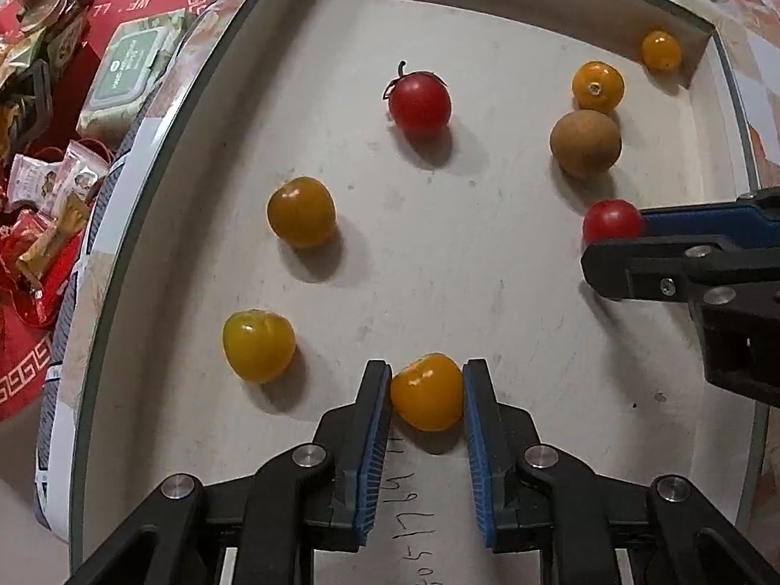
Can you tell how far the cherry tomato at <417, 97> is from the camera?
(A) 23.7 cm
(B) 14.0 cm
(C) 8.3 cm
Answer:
B
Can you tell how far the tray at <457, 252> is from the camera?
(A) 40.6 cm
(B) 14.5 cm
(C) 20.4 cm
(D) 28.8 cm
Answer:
B
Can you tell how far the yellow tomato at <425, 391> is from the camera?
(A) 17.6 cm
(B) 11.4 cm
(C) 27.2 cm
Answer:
B
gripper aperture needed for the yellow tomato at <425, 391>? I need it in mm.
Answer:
20 mm
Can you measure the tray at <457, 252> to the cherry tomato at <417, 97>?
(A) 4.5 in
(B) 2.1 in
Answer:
B
